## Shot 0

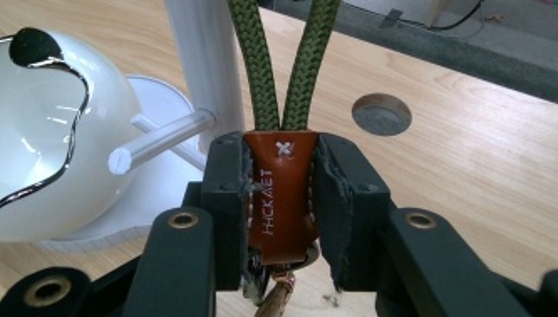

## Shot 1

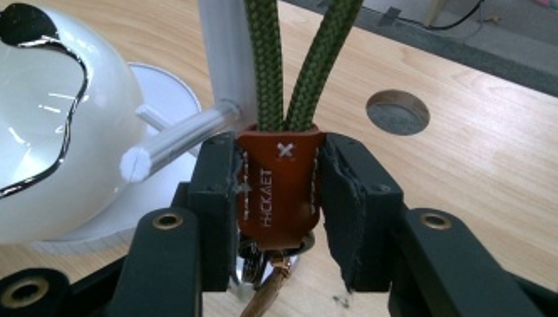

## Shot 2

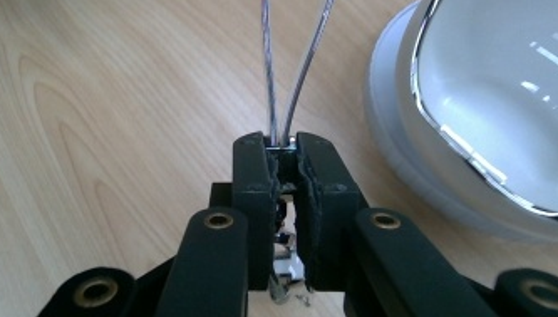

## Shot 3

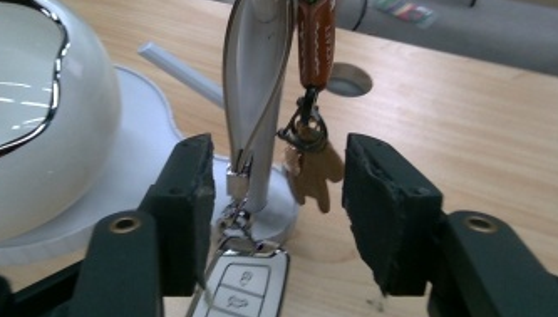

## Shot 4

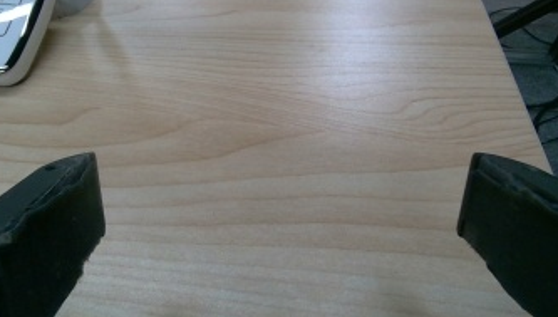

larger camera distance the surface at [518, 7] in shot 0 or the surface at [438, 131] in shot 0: surface at [518, 7] in shot 0
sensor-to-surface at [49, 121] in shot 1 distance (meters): 0.239
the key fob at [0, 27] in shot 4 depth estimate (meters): 0.175
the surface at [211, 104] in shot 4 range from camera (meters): 0.172
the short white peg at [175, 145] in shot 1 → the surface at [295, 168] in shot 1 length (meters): 0.034
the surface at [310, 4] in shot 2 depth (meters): 0.261
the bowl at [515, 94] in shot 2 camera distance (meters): 0.208
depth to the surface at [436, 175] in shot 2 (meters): 0.164
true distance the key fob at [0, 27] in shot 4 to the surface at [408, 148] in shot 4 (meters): 0.209
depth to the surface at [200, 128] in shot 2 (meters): 0.221
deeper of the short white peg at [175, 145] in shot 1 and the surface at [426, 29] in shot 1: surface at [426, 29] in shot 1
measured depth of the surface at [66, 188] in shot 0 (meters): 0.184
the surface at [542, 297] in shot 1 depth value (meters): 0.066
